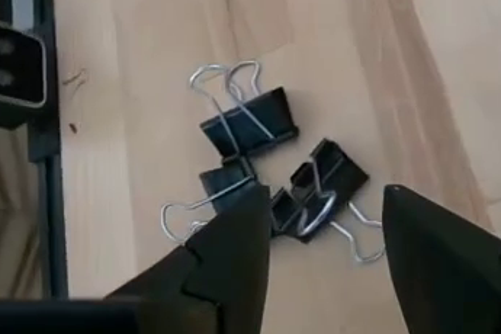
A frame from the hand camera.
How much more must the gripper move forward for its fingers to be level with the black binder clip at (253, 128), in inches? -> 2.6
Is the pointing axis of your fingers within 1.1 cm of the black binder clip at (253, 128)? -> No
